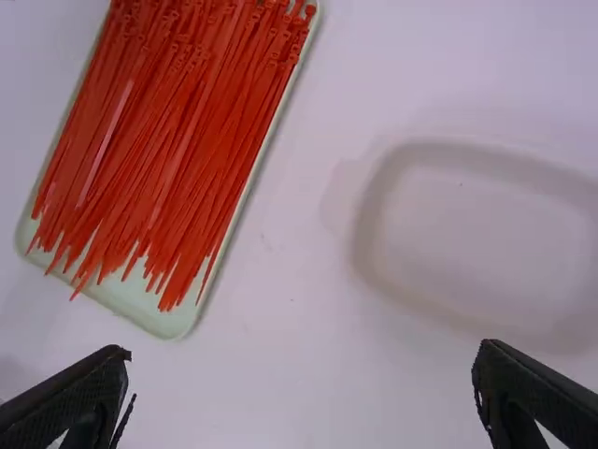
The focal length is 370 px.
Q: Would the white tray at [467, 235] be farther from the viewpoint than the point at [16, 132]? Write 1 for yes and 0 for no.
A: 0
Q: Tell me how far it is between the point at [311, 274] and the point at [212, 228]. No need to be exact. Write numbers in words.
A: One hundred eight millimetres
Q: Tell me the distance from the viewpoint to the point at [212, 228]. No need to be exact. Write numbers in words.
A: Three hundred fifty-seven millimetres
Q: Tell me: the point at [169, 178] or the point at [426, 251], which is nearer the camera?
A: The point at [426, 251]
